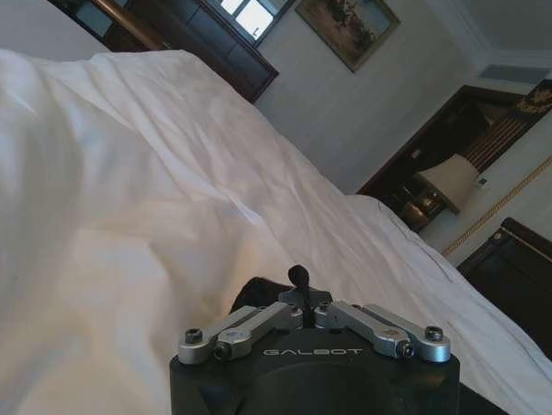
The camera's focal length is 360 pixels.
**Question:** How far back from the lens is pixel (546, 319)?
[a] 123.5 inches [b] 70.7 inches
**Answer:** b

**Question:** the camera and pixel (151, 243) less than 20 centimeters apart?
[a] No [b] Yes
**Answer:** a

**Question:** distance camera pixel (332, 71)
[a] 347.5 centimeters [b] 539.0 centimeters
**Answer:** a

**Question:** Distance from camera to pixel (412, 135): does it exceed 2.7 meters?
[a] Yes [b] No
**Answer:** a

